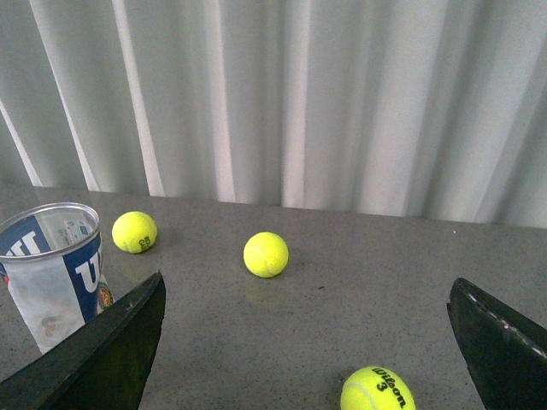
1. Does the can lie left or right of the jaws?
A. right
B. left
B
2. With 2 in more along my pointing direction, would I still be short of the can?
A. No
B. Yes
B
